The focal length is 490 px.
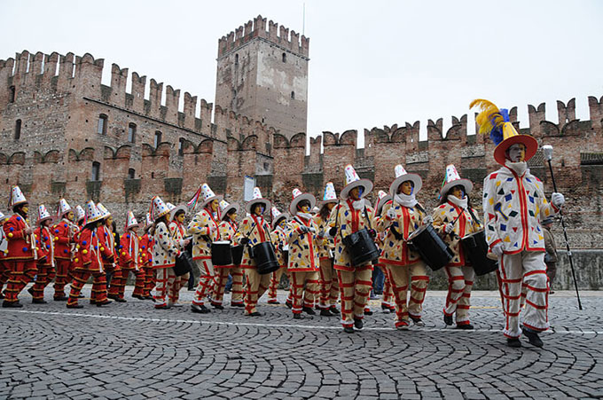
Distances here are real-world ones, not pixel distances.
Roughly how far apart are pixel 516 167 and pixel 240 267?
16.7ft

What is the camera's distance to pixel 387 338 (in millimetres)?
5512

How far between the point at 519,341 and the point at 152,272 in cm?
909

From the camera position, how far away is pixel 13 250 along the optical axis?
8.99 metres

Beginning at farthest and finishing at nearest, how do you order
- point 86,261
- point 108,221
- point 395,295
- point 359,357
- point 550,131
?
point 550,131 > point 108,221 > point 86,261 > point 395,295 > point 359,357

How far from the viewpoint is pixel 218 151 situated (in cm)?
3994

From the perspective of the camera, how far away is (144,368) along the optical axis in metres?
4.13

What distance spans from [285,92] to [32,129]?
27.7 metres

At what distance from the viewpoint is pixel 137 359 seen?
4461 millimetres

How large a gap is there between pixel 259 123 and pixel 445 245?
1463 inches

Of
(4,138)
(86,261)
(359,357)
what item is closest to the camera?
(359,357)

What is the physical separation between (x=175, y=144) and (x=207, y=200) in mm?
32881

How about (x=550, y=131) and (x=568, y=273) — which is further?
(x=550, y=131)

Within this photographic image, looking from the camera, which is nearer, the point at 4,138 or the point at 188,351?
the point at 188,351

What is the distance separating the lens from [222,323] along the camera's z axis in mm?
6855

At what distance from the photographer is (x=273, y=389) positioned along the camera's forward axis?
3520 millimetres

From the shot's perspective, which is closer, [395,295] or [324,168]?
[395,295]

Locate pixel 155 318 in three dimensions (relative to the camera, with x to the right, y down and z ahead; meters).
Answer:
(-2.17, 1.77, 7.34)

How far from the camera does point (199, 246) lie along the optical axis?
28.9 feet

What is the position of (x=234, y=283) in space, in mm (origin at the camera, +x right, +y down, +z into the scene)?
(-1281, 1595, 9422)

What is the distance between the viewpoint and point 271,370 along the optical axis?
4.05 m

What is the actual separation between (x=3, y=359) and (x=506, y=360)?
176 inches

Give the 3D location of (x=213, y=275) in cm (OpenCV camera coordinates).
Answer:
(-154, 132, 861)
